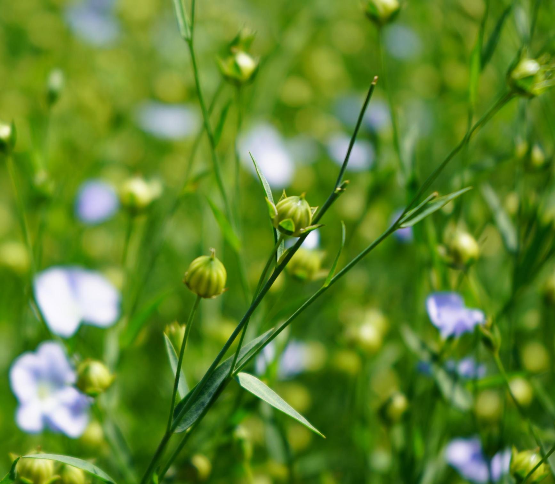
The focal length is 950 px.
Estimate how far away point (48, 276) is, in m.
0.271
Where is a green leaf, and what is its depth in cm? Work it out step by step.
Position in the image: (269, 201)
Edge pixels: (252, 153), (281, 255)
Size in the image = sqrt((281 - 252)^2 + (255 - 153)^2) = 106 px
True size: about 1.8 cm
Distance from the camera = focal length * true size / size in the image = 950 * 1.8 / 106 = 16.1 cm
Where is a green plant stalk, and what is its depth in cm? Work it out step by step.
Position in the image: (181, 358)
Edge pixels: (166, 429), (197, 296)
Size in the image = sqrt((197 - 166)^2 + (429 - 296)^2) = 137 px
True size: about 2.3 cm
Distance from the camera = focal length * true size / size in the image = 950 * 2.3 / 137 = 15.9 cm
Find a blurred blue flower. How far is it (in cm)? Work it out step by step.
Position in the image: (48, 392)
Edge pixels: (29, 351), (74, 438)
Size in the image = sqrt((74 - 29)^2 + (438 - 351)^2) = 98 px
True size: about 2.2 cm
Distance from the camera = focal length * true size / size in the image = 950 * 2.2 / 98 = 21.3 cm
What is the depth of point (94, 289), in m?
0.270
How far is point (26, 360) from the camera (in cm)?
21.8
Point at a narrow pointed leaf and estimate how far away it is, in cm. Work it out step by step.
Position in the image: (212, 386)
Edge pixels: (176, 432), (272, 328)
Size in the image = sqrt((272 - 176)^2 + (432 - 328)^2) = 142 px
True size: about 2.5 cm
Distance from the camera = focal length * true size / size in the image = 950 * 2.5 / 142 = 16.7 cm
